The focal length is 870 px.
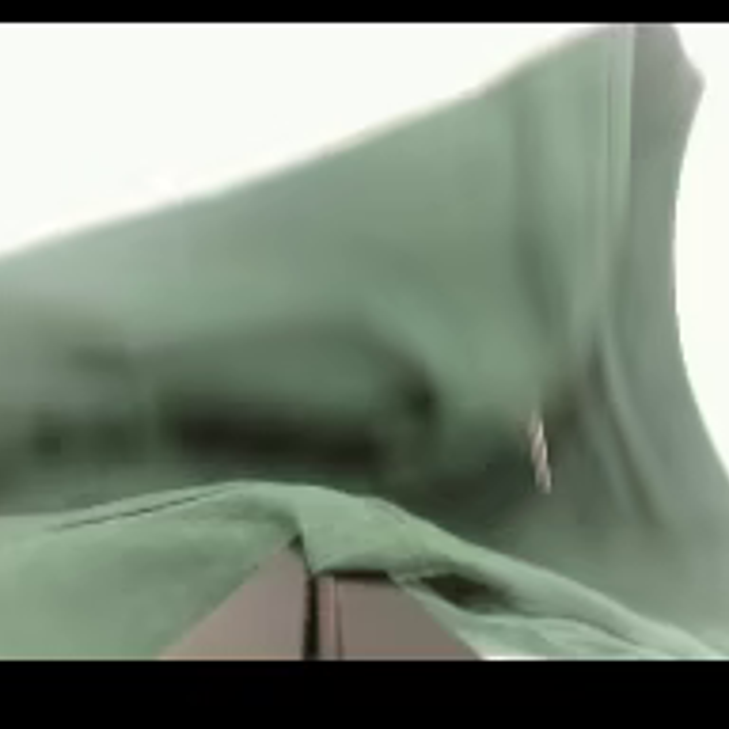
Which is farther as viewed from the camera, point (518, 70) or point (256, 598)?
point (518, 70)

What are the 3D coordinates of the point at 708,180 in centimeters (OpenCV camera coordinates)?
(11.2, -6.0, 29.6)

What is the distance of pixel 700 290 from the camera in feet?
0.957

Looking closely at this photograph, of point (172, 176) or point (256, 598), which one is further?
point (172, 176)

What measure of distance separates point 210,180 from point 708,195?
0.634ft

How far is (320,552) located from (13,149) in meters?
0.315

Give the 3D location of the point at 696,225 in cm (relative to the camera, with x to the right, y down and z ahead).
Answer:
(10.9, -4.5, 29.5)

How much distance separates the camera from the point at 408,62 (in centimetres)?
34.1

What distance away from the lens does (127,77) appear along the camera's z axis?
395mm

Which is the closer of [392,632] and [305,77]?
[392,632]

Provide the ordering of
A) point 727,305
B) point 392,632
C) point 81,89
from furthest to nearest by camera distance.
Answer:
point 81,89
point 727,305
point 392,632

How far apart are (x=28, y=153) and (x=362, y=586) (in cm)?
32.6

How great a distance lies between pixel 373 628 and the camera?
0.464ft

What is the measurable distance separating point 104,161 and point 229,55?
0.075 m

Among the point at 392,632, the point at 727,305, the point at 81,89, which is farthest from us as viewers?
the point at 81,89

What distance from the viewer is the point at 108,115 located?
395 mm

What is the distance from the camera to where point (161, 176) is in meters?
0.379

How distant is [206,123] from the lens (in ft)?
1.227

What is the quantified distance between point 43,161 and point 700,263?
0.289 meters

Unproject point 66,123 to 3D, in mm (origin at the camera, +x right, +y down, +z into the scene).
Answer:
(-139, -113, 402)

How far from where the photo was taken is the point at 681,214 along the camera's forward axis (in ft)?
0.975

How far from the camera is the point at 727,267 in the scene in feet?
0.949

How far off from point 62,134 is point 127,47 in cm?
5.0
